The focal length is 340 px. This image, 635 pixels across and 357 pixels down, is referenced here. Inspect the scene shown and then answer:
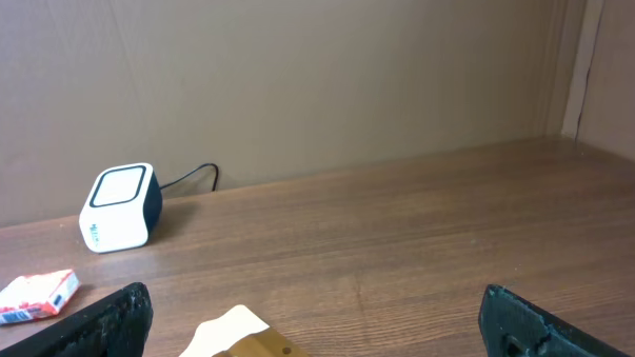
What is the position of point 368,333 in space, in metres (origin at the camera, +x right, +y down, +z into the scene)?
(0.046, 0.140, 0.309)

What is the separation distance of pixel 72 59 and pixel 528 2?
0.756 metres

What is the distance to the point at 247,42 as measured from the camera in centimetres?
55.1

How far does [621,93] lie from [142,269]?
77.3 centimetres

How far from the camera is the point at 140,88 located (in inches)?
22.09

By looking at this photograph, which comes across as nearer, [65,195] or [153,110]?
[153,110]

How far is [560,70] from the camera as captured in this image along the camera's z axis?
2.053ft

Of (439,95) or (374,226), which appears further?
(439,95)

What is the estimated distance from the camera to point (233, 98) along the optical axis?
58.3 centimetres

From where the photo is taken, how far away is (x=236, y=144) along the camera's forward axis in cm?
61.6

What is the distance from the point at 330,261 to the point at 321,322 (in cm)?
8.9

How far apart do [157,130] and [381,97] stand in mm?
399

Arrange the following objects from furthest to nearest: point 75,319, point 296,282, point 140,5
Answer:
point 140,5
point 296,282
point 75,319

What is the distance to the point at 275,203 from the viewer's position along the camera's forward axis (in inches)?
22.00

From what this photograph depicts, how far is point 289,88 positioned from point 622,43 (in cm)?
53.8

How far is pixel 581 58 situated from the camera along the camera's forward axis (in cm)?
60.7

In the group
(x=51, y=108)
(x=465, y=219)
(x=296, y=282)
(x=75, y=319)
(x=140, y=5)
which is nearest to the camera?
(x=75, y=319)

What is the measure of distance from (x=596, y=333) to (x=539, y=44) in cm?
51.6

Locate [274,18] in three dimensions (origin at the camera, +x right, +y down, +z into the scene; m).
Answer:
(-0.069, -0.256, 0.541)

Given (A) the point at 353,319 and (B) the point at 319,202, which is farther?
(B) the point at 319,202

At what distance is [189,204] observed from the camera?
0.596 metres

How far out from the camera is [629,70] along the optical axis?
53.3 centimetres

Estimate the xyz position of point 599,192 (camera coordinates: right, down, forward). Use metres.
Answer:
(0.388, 0.019, 0.467)
